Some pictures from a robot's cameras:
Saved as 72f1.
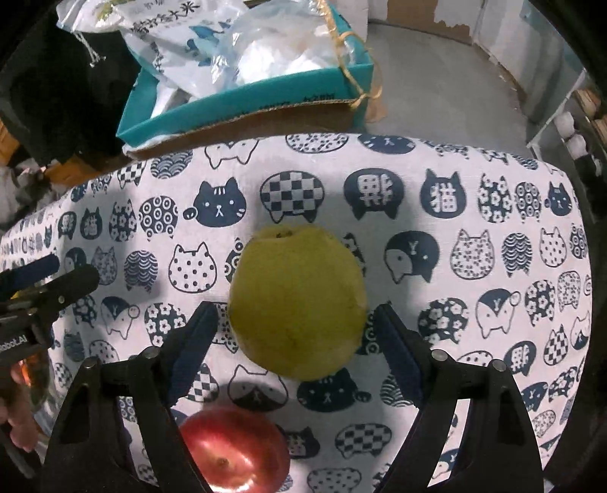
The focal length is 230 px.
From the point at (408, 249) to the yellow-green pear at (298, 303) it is 92 millimeters.
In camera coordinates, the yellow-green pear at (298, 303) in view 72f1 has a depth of 89 millimeters.
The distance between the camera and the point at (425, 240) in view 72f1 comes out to 138 millimeters.
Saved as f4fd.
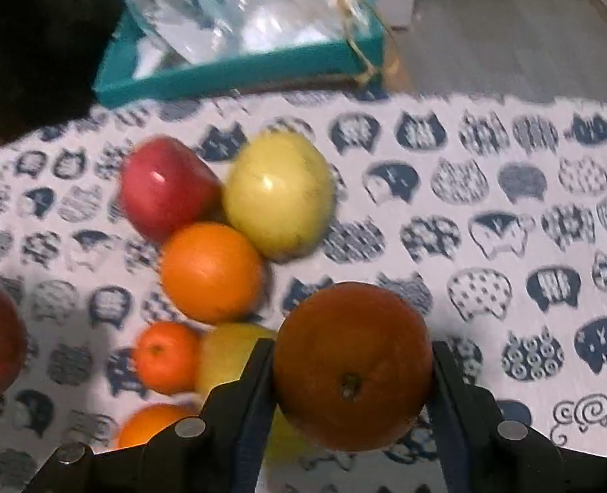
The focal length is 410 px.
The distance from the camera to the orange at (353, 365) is 88 millimeters.
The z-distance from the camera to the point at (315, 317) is 99 millimeters.
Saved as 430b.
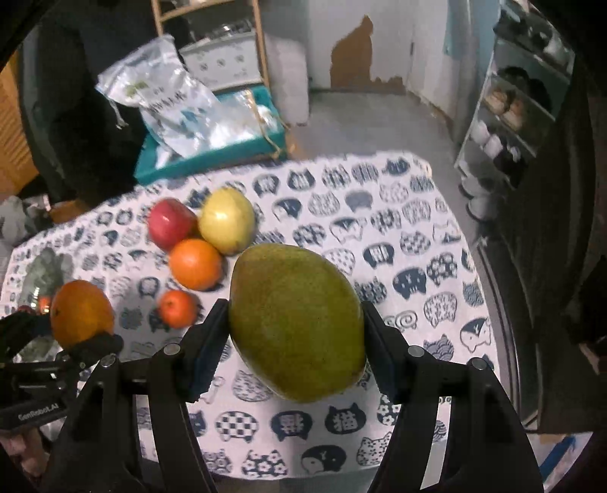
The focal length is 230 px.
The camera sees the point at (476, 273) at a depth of 224 millimeters.
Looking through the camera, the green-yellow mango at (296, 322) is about 88 millimeters away.
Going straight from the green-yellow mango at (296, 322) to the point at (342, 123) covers 1249 millimeters.
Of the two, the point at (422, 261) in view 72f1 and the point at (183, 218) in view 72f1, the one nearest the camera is the point at (422, 261) in view 72f1.
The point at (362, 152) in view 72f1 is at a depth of 140 millimeters.
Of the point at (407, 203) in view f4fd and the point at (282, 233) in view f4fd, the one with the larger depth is the point at (407, 203) in view f4fd.
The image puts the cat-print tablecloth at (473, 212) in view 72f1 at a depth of 130 millimeters.
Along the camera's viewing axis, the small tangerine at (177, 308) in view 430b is 226 millimeters out.
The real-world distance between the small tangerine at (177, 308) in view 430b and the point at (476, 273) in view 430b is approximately 355 millimeters.
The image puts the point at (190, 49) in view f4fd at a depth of 465 millimeters.
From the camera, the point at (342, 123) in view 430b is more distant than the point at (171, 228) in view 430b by 851 millimeters.
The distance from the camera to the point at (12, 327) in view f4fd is 164 millimeters.
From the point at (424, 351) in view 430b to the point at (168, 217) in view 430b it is 277 millimeters.
